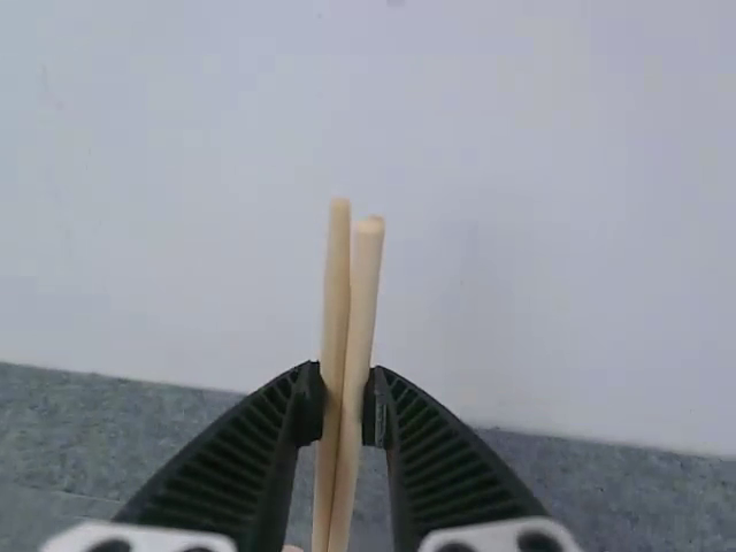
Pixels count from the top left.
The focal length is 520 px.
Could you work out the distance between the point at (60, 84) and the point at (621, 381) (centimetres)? The distance separating the point at (60, 84) and the point at (621, 381) is roughly 44.1 cm.
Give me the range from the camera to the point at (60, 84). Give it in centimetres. From the viewpoint of this photo, the point at (60, 84) is 30.3 cm away.
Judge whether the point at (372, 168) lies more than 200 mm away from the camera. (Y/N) Y
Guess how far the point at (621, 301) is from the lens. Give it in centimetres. Seen from the camera, the point at (621, 301) lies at a depth of 36.9 cm.
